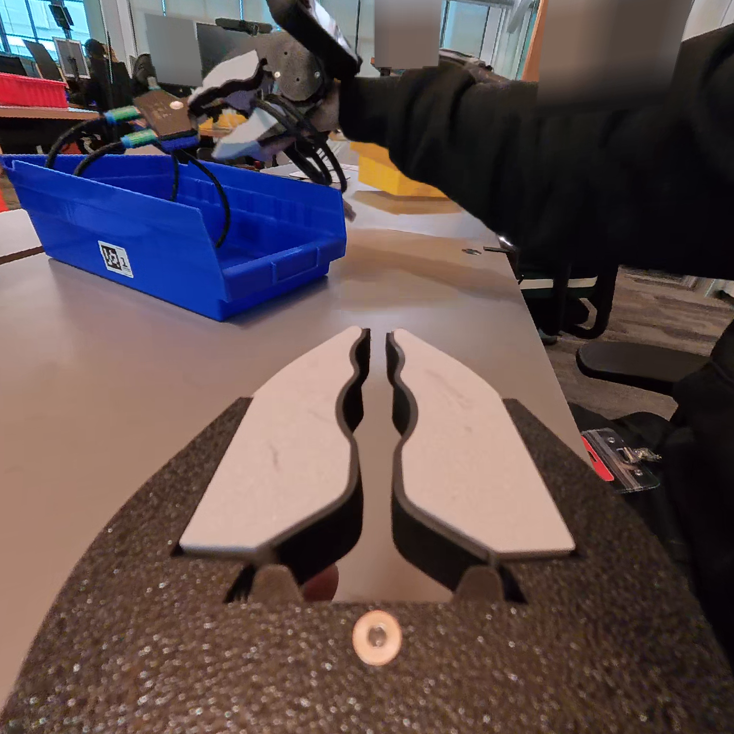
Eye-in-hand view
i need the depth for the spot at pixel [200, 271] 34.9cm.
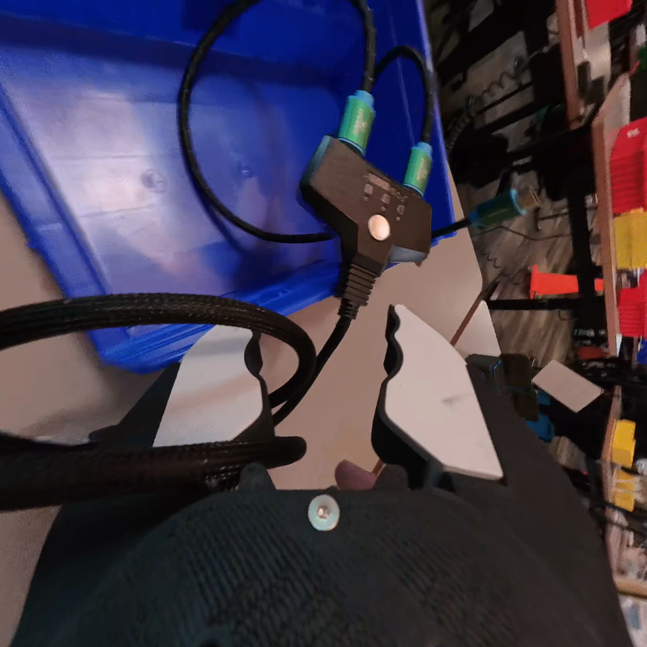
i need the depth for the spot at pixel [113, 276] 18.4cm.
